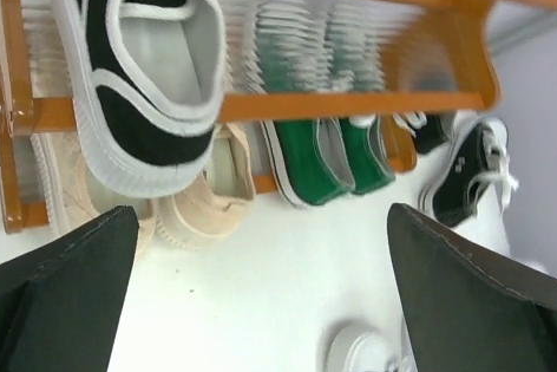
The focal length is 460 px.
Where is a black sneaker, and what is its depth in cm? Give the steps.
Pixel: (476, 165)
Opposite edges: (448, 158), (510, 194)
Size in pixels = sqrt((510 - 448)**2 + (194 - 158)**2) = 72 px
Real size ~ 9.6 cm
Depth = focal length * real size / size in pixels = 460 * 9.6 / 72 = 61.3 cm
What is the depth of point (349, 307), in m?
0.544
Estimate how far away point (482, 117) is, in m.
0.761
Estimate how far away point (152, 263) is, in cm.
44.0
